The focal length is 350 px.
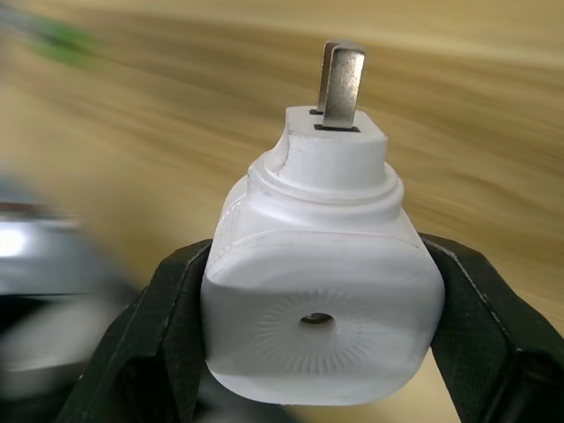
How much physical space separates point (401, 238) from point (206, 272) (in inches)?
1.67

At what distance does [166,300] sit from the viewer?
0.220 feet

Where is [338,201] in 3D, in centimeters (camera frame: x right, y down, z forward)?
(1.2, -0.2, 7.2)

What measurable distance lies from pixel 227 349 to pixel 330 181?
4.5 centimetres

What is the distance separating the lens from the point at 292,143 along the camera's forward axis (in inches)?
2.82

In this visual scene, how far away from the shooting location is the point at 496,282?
6.9 centimetres

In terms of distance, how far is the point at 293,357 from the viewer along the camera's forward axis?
8.4cm

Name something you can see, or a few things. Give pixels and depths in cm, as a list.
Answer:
- white heater [321,300]: 7.4 cm

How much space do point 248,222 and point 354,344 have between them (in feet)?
0.127

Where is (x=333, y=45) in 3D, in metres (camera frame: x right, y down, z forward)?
(0.011, -0.036, 0.074)

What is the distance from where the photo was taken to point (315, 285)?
0.234 feet

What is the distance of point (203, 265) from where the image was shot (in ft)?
0.277

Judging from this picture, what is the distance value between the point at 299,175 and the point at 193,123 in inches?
9.23

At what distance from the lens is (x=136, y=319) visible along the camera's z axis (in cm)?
6.2

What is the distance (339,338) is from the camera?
0.267 feet
